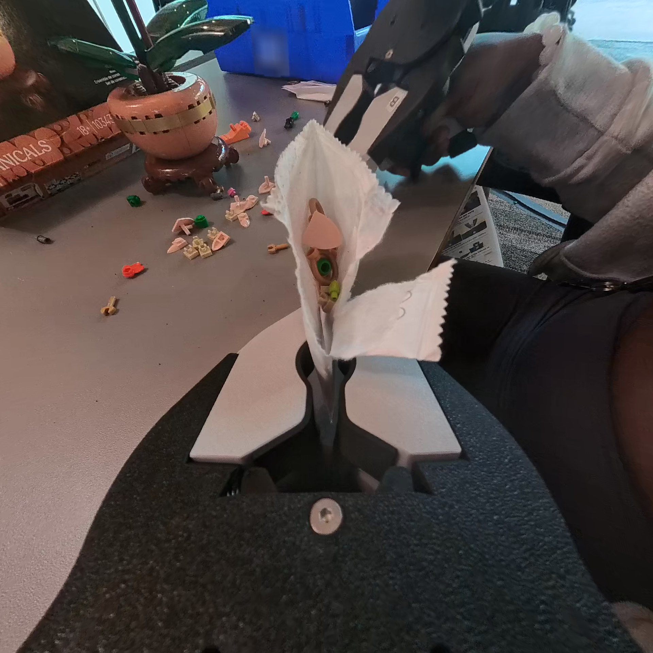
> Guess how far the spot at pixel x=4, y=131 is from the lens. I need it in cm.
Maybe 21.9 cm.
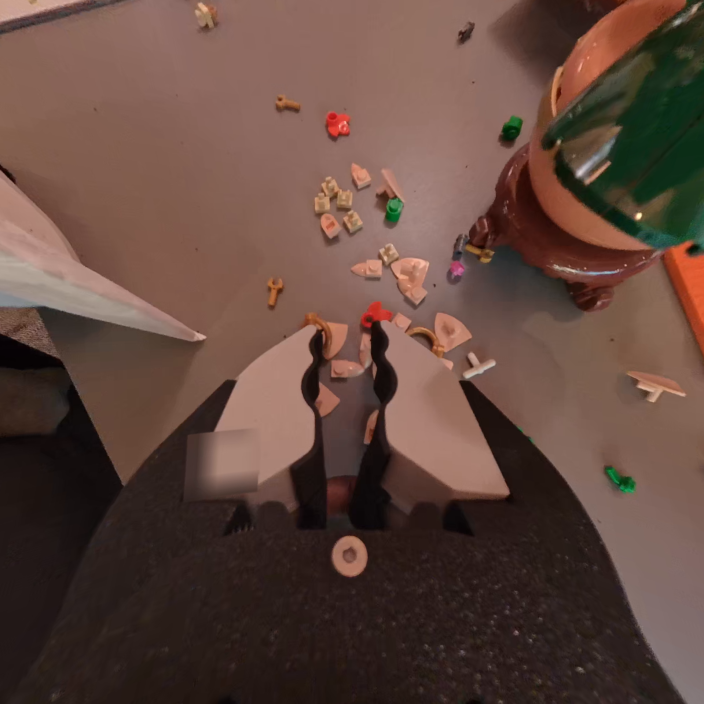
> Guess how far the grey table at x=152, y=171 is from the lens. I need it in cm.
Maybe 17.0 cm.
